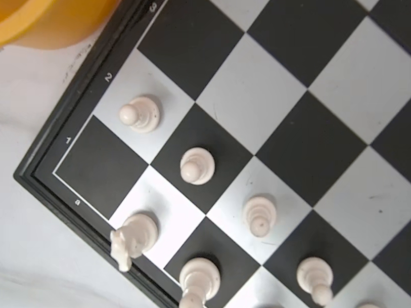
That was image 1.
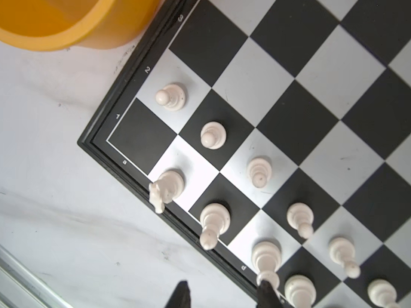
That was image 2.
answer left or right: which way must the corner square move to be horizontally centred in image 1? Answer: right
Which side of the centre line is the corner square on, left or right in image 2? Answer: left
